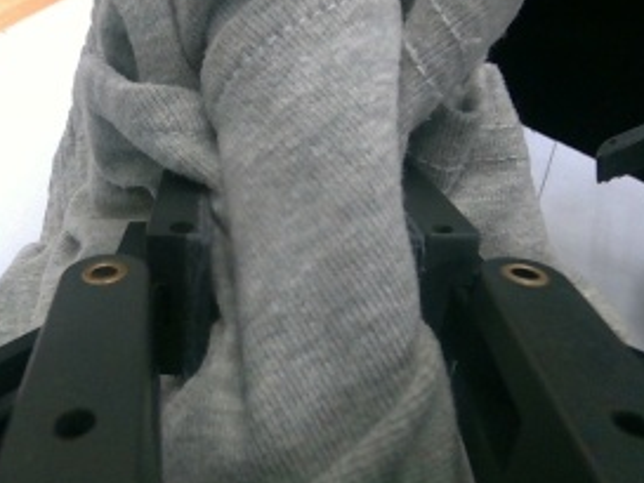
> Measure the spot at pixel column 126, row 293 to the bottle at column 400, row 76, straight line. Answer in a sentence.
No bottle in view, so I can't say.
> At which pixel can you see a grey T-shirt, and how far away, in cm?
column 307, row 114, 8.0 cm
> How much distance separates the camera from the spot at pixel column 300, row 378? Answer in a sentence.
The spot at pixel column 300, row 378 sits 7.4 cm from the camera.
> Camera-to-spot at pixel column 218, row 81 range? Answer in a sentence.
From the viewpoint of this photo, the spot at pixel column 218, row 81 is 8.5 cm away.
